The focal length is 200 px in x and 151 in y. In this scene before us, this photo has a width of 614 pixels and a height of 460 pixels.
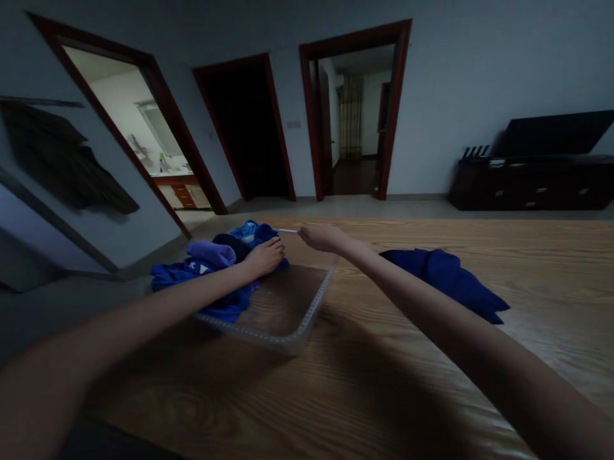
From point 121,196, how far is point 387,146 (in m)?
2.580

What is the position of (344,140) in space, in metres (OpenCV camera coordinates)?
(1.117, -3.558, 5.880)

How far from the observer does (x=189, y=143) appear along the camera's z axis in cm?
217.8

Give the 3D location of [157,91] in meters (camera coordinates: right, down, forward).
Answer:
(-1.383, -1.702, 1.751)

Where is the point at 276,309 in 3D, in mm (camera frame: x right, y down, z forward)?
(-67, 227, 423)

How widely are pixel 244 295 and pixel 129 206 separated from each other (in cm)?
178.4

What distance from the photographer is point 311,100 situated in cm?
202.2

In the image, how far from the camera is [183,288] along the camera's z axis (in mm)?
281

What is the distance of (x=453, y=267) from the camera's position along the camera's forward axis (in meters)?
0.417

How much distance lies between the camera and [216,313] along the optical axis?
0.354 meters

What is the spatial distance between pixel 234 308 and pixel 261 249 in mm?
166

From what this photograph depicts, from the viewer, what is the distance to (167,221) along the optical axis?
2031 millimetres

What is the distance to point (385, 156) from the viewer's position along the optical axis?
2.275 metres

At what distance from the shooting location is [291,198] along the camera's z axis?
2989 millimetres

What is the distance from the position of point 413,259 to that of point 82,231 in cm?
213.4

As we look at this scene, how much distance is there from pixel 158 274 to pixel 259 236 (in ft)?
0.716

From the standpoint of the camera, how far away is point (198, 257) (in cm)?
38.0
